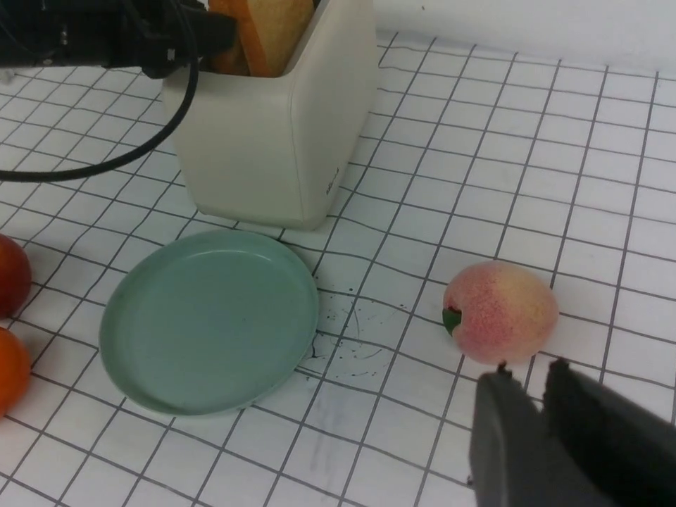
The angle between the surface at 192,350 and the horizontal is 1 deg.
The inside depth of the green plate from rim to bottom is 12 millimetres.
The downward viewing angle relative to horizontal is 49 deg.
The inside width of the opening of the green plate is 172 millimetres.
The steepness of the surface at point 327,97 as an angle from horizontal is 89 deg.
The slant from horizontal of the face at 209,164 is 89 deg.
